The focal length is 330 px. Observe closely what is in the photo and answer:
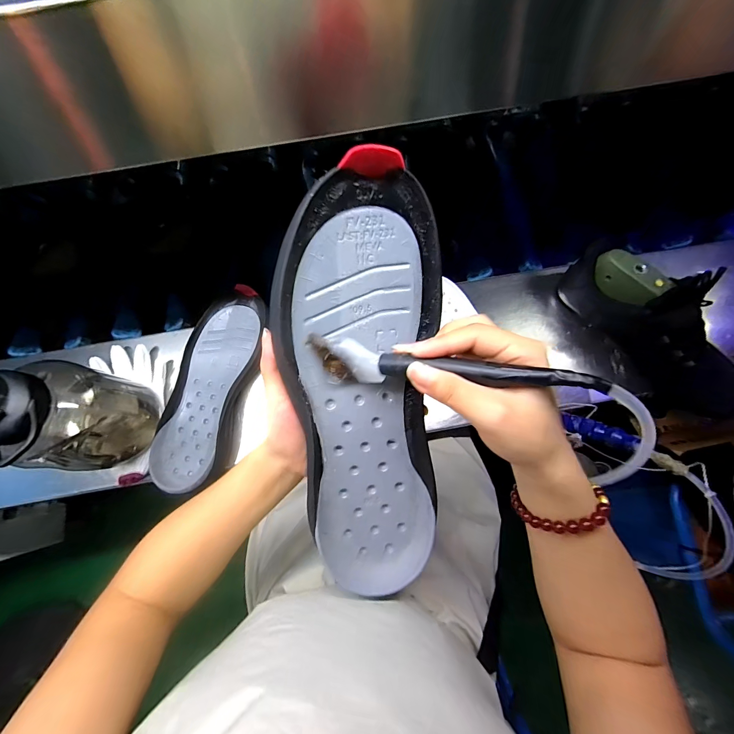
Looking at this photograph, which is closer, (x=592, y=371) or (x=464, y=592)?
(x=464, y=592)

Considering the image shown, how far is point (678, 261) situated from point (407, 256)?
56.4 cm

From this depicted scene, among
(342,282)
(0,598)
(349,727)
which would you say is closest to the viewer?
(349,727)

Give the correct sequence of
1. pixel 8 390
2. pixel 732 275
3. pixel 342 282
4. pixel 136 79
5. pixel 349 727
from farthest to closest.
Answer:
pixel 732 275 > pixel 136 79 > pixel 8 390 > pixel 342 282 > pixel 349 727

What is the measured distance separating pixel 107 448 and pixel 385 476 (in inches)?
18.58

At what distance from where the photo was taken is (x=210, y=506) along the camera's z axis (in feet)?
0.919

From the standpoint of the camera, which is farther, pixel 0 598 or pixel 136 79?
pixel 0 598

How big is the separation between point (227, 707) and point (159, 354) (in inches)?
20.35

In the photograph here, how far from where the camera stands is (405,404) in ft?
0.846

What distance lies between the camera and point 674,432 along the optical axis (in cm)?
57.0

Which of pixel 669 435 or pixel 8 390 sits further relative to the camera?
pixel 669 435

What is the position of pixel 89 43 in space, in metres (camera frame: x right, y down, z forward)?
(-0.373, -0.434, 0.449)

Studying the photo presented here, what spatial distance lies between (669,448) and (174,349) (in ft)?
2.766

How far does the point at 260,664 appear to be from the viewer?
200 mm

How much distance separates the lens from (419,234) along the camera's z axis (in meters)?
0.226

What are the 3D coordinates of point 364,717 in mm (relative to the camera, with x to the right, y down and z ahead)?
(-1, 172, 164)

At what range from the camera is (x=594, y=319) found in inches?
19.82

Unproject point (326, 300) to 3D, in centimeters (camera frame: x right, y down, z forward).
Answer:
(-2.9, -4.7, 23.6)

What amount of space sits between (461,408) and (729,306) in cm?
62.4

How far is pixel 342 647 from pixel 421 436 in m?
0.145

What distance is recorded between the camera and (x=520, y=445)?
0.191 meters

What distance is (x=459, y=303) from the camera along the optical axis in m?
0.524

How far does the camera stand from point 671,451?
1.765ft
